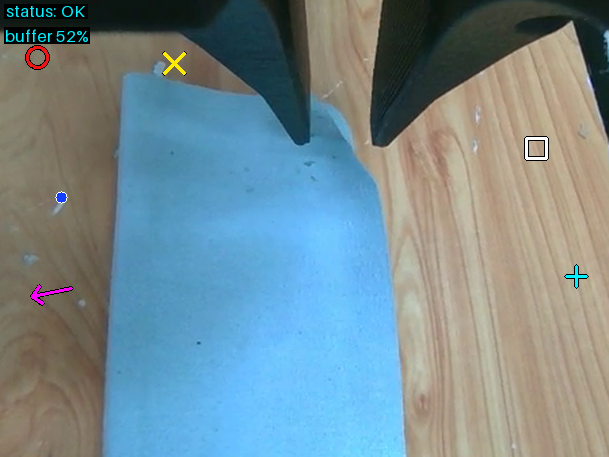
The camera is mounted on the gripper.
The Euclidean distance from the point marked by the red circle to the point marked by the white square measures one hundred forty-five millimetres.
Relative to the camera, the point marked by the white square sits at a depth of one hundred seventy-five millimetres.
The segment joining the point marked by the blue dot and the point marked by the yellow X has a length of forty-nine millimetres.
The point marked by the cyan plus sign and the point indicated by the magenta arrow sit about one hundred forty-one millimetres from each other.
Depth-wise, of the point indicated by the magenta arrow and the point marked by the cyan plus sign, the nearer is the point indicated by the magenta arrow.
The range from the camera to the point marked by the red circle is one hundred fifty-seven millimetres.
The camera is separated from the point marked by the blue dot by one hundred forty-five millimetres.
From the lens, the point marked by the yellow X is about one hundred sixty-three millimetres away.
